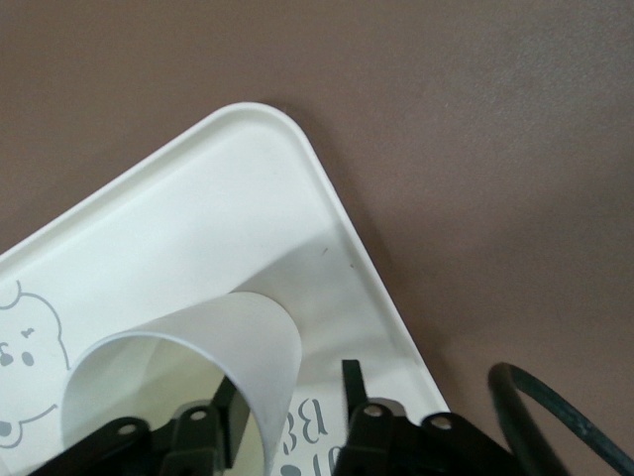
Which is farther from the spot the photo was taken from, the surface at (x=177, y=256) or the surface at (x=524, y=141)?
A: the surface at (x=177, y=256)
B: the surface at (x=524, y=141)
A
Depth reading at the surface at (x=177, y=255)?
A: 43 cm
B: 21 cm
B
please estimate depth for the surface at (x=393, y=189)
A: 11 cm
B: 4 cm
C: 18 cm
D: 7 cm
C
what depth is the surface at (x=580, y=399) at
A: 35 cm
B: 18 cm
B
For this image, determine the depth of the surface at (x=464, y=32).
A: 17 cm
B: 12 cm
A
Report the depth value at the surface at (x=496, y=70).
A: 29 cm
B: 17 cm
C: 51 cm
B
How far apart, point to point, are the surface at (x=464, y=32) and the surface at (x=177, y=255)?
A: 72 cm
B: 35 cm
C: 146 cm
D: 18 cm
D
